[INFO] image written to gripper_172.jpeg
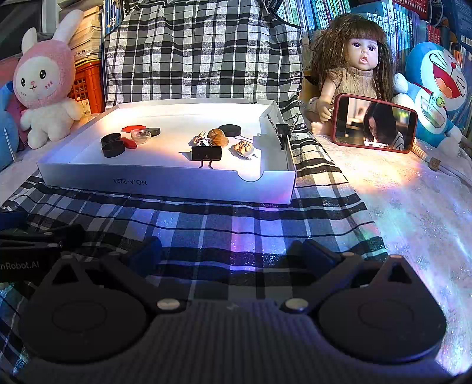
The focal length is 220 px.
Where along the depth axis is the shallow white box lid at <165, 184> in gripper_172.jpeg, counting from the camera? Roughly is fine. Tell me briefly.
Its depth is about 19 centimetres.
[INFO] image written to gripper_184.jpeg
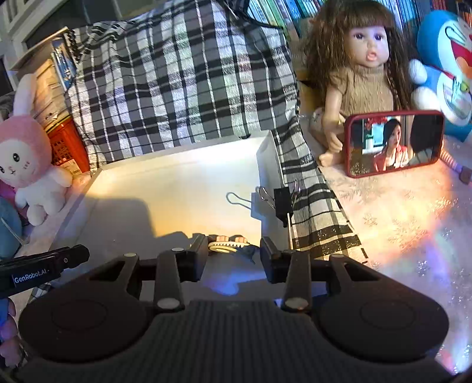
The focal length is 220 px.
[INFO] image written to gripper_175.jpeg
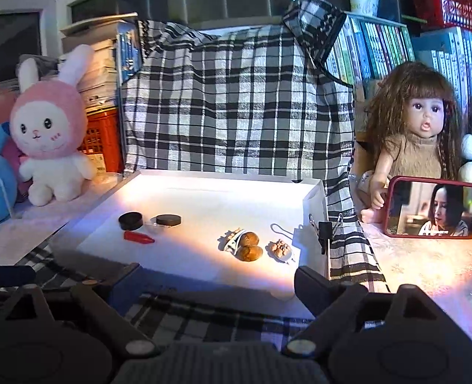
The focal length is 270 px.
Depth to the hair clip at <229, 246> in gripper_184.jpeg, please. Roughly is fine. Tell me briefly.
I'd say 20 centimetres.
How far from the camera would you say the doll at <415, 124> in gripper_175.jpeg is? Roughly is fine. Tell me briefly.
Estimated at 32 centimetres.
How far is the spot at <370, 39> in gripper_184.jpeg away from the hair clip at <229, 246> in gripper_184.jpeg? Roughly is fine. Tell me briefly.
Just about 30 centimetres.
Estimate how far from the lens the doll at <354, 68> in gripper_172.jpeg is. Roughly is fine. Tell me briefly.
Maybe 30 centimetres.
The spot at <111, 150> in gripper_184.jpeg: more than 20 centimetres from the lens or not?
Yep.
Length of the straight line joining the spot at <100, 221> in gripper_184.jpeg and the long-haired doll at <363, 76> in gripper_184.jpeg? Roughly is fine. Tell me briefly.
Close to 43 centimetres.
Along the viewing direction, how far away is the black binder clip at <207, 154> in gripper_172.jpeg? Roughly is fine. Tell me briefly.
Its depth is about 24 centimetres.
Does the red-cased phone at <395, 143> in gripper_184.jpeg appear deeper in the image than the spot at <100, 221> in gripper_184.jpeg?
Nope.
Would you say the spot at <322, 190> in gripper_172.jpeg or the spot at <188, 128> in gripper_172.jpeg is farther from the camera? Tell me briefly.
The spot at <188, 128> in gripper_172.jpeg sits farther back.
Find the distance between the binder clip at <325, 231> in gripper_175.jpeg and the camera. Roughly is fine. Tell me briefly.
Its depth is about 28 centimetres.
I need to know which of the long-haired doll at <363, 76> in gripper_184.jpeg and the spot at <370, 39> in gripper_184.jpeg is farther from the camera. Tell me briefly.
The long-haired doll at <363, 76> in gripper_184.jpeg, I'd say.
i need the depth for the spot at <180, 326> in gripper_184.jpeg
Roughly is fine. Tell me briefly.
Approximately 5 centimetres.
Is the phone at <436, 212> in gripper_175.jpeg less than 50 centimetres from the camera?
Yep.
